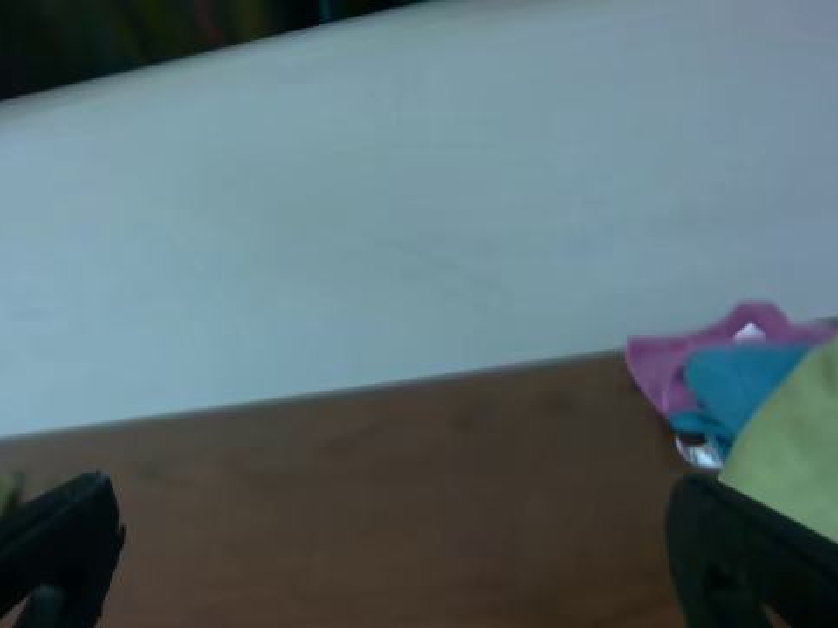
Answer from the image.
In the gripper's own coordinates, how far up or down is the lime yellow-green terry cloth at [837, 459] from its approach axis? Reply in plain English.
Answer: Go 18 centimetres down.
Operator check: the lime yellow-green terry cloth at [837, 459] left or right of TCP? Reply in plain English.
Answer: Right, that's it.
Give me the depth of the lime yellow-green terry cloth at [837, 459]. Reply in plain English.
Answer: It's about 38 centimetres away.
